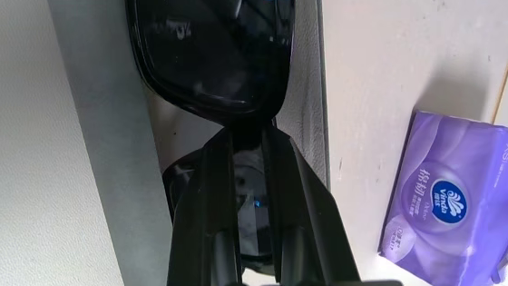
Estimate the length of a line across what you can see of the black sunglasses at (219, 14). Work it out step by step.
Actual size ~ 5.3 cm
Opposite edges: (127, 14), (294, 14)
Apparent size = 294 - 127 = 167 px
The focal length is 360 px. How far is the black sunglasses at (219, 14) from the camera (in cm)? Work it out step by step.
Distance = focal length * actual size / apparent size = 360 * 5.3 / 167 = 11.4 cm
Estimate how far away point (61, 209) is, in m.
0.151
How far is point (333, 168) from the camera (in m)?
0.240
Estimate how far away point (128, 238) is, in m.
0.139
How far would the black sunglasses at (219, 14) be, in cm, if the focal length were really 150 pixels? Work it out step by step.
Distance = focal length * actual size / apparent size = 150 * 5.3 / 167 = 4.8 cm
